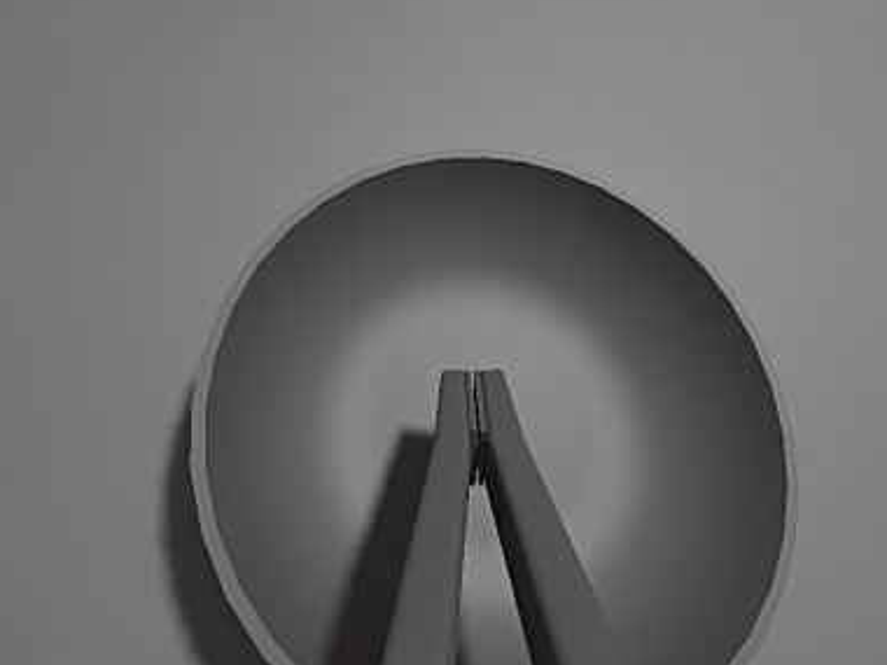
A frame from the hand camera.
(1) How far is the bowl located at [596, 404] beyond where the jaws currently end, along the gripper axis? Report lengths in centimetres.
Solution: The bowl located at [596, 404] is 2.0 centimetres ahead.
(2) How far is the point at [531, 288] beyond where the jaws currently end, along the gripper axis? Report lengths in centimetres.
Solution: The point at [531, 288] is 4.6 centimetres ahead.
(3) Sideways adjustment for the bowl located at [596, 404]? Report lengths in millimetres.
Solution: I'd say 40 millimetres right.
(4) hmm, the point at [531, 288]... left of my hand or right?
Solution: Looks like right.
